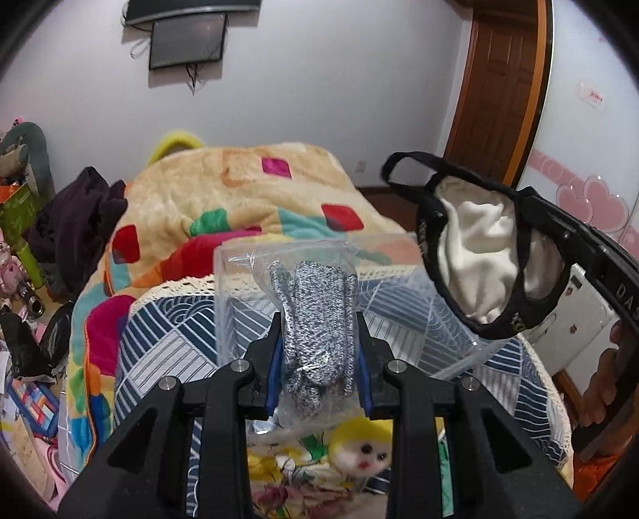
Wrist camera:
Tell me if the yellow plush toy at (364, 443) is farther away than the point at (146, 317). no
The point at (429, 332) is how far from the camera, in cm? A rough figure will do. 25 centimetres
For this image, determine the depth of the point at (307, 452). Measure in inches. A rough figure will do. 5 inches
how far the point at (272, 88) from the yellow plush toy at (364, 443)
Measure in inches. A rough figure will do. 60 inches
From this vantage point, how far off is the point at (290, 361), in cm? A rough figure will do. 8 centimetres
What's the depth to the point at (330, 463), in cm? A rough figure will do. 12 centimetres
